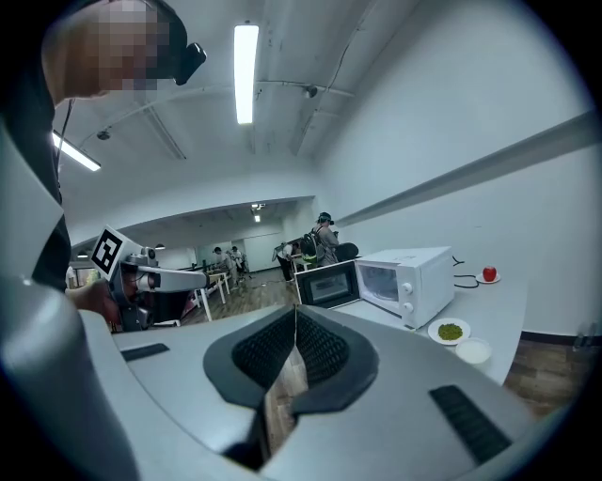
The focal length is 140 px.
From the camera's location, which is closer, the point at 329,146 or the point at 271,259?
the point at 329,146

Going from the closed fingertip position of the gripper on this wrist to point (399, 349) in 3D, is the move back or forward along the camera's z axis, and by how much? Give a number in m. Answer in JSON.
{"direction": "back", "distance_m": 0.063}

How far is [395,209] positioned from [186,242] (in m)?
5.99

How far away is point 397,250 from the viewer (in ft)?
2.41

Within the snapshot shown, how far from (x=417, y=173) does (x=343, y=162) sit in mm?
1320

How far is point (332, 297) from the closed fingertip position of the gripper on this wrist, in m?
0.76

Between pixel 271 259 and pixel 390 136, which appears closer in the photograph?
pixel 390 136

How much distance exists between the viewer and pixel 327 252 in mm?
2005

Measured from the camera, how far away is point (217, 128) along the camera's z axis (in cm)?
202.1

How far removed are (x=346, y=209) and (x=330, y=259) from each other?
996 mm

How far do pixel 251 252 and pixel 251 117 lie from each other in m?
4.46

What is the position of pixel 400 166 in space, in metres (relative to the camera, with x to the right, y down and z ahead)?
(1.107, -0.760, 1.258)

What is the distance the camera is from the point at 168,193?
2293mm

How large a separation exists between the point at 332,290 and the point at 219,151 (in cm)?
343.0

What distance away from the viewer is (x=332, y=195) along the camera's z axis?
108.36 inches

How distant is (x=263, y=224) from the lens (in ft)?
17.35

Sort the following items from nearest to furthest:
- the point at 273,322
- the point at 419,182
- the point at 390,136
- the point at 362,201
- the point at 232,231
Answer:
the point at 273,322 < the point at 419,182 < the point at 390,136 < the point at 362,201 < the point at 232,231

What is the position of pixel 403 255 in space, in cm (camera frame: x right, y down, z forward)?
(49.8, 8.8, 57.7)

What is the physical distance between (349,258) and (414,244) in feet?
2.93

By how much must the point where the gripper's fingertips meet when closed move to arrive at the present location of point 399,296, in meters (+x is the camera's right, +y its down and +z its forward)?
(0.428, 0.198, 0.388)

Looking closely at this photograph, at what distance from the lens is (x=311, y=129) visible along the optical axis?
89.55 inches

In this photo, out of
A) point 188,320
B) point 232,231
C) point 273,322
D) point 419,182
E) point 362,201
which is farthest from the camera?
point 232,231

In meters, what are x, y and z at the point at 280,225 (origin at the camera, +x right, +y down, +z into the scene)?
(-0.676, -0.407, 5.395)

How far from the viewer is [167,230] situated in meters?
4.15

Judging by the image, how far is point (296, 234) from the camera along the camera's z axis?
15.595ft

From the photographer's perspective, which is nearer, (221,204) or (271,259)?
(221,204)

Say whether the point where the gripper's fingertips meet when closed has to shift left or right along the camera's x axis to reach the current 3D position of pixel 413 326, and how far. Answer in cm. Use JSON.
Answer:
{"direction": "right", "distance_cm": 43.3}
